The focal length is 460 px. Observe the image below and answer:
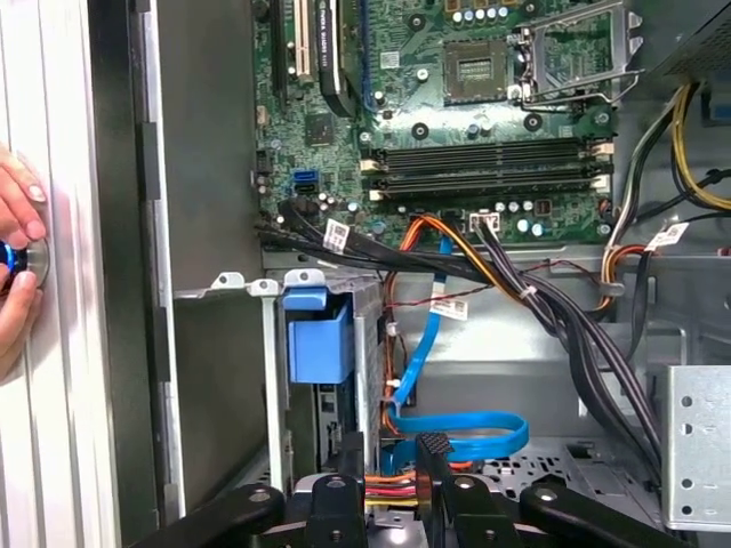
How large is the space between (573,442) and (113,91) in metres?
0.349

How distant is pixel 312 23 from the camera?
0.316 m

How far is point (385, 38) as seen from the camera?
31.8cm

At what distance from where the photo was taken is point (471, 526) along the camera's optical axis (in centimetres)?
9.2

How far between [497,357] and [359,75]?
0.219 metres

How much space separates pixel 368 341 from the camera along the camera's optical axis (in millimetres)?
210

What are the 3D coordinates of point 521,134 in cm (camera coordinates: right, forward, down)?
(10.7, 30.5, -9.8)

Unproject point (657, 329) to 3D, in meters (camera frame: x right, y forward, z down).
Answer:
(0.154, 0.235, 0.026)

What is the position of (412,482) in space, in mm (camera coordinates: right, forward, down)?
(21, 192, 86)

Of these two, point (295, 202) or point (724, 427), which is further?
point (295, 202)

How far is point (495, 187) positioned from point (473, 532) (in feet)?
0.780

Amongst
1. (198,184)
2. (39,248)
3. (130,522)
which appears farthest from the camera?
(39,248)

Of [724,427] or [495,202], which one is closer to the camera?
[724,427]

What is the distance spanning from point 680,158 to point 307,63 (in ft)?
0.802

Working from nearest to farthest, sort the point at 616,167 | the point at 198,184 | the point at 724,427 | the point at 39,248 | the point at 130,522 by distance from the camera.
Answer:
the point at 724,427, the point at 130,522, the point at 198,184, the point at 616,167, the point at 39,248

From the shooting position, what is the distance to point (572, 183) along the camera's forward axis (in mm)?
287

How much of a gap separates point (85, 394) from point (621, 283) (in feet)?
1.416

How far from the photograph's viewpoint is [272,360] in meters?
0.196

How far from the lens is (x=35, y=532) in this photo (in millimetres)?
413

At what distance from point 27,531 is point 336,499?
18.42 inches

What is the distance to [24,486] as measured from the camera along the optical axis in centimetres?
41.3

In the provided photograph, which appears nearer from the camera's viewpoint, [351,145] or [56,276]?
[351,145]

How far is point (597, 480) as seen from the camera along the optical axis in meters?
0.279
